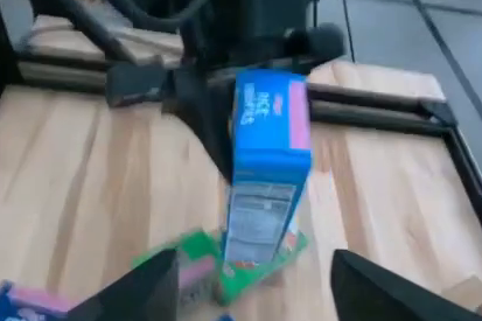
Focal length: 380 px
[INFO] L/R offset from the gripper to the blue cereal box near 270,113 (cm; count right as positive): 1.9
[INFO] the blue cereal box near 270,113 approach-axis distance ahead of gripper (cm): 12.6
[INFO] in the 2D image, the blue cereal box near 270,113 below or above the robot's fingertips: above
